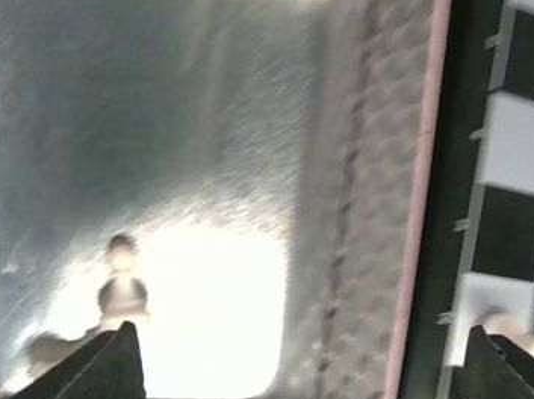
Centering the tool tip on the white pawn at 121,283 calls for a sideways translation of 5.5 centimetres to the left.
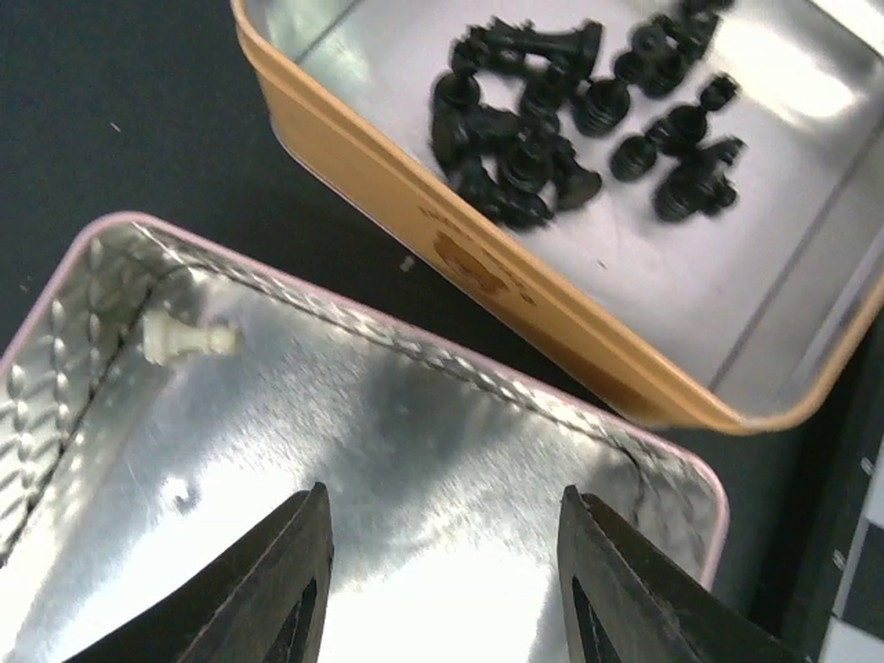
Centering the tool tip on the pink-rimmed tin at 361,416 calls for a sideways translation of 2.8 centimetres to the left.
